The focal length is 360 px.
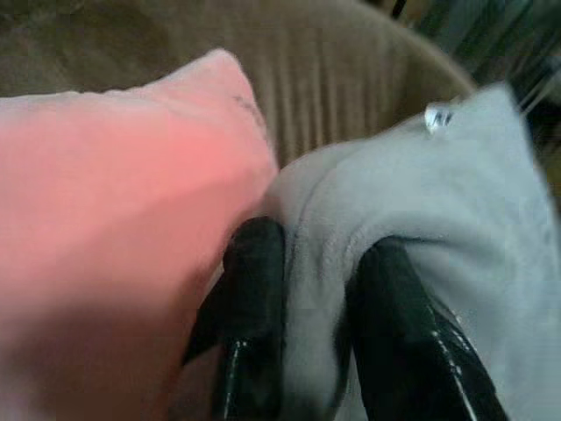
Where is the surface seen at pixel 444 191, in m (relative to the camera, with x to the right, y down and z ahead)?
(0.045, -0.005, 0.100)

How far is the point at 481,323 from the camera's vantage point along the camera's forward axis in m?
0.09

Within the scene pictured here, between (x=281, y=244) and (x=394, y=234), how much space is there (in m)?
0.03

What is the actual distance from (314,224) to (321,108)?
0.44 m

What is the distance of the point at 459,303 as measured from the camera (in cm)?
9.2

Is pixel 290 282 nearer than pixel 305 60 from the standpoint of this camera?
Yes

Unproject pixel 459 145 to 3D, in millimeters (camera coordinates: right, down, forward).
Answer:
(70, -26, 141)

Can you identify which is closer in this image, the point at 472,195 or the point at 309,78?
the point at 472,195

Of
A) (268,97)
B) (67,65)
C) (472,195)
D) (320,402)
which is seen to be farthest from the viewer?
(268,97)

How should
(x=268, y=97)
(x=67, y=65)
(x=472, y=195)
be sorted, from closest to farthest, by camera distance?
1. (x=472, y=195)
2. (x=67, y=65)
3. (x=268, y=97)

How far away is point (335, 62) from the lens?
0.49 m

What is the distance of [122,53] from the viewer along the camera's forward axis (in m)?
0.33

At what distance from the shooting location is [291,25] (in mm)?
449

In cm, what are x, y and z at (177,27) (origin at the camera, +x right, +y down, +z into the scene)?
(-10.6, -18.6, 36.2)

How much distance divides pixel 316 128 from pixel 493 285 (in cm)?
43.2

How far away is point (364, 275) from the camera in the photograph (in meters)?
0.07

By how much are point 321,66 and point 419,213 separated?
0.44m

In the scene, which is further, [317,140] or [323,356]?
[317,140]

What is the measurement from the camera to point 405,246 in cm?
8.6

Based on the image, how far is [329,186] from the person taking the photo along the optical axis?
0.298 feet

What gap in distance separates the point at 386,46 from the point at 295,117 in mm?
185

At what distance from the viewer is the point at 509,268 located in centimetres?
9.8
